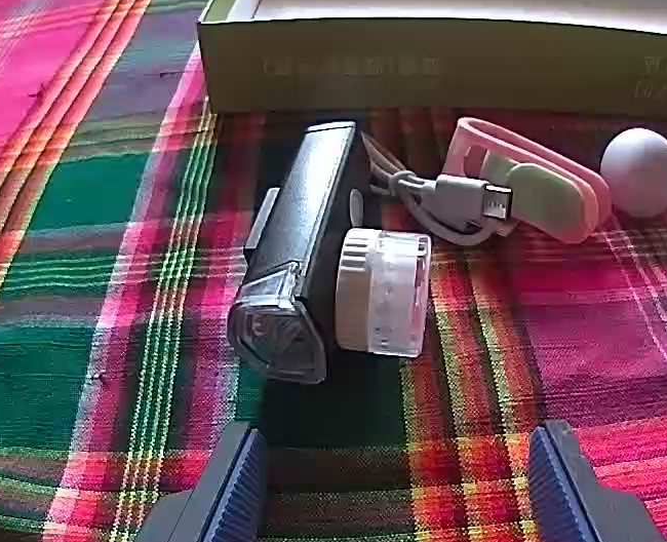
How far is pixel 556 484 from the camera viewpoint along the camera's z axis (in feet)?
0.305

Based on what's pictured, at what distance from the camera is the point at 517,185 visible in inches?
6.19

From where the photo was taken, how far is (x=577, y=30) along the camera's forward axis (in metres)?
0.187

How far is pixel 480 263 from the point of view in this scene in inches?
6.41

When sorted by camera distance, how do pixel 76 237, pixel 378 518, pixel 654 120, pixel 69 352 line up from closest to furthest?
pixel 378 518 < pixel 69 352 < pixel 76 237 < pixel 654 120

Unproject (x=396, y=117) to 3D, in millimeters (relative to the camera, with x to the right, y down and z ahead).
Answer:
(21, -53, 214)

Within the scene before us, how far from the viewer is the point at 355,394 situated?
0.138 metres

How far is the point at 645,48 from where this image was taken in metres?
0.189

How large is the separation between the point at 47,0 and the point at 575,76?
0.320m

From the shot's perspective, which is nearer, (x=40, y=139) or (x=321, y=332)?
(x=321, y=332)

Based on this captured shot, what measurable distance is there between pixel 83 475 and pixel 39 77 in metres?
0.211

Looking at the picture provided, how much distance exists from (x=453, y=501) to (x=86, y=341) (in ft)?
0.323

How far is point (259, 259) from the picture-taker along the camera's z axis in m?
0.136

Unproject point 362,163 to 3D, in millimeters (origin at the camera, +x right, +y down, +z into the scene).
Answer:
(8, -29, 169)

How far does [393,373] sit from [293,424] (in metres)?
0.026

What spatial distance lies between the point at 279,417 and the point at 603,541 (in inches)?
3.05

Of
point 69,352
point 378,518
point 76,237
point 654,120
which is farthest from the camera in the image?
point 654,120

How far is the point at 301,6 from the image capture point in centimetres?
29.0

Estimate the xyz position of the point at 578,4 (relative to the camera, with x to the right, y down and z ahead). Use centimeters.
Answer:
(12.2, -13.7, 28.5)

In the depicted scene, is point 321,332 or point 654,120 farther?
point 654,120

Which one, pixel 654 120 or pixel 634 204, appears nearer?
pixel 634 204

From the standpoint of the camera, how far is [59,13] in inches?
12.74

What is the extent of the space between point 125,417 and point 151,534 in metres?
0.057
